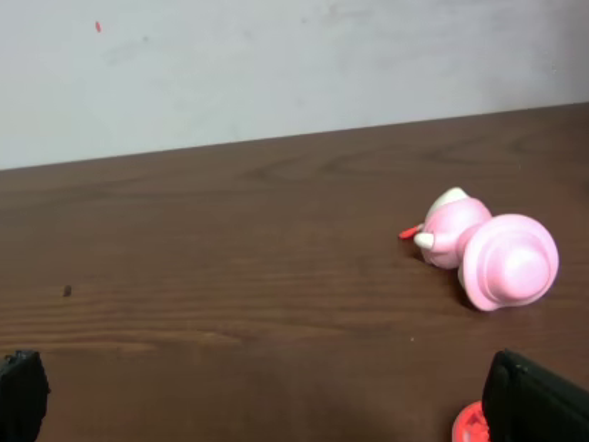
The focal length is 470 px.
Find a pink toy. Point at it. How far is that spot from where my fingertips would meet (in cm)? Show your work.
Where the fingertips would meet: pixel (252, 375), depth ≈ 9.5 cm
Pink toy: pixel (502, 251), depth ≈ 29.3 cm
Forward = object depth - fingertip depth = 29.3 - 9.5 = 19.8 cm
Right of the fingertips ≈ 15.7 cm
Down from the fingertips ≈ -0.9 cm
Distance = sqrt(forward^2 + right^2 + down^2) = sqrt(19.8^2 + 15.7^2 + (-0.9)^2) = 25.3 cm
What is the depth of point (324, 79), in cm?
57.1
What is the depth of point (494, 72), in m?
0.559
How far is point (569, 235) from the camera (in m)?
0.373
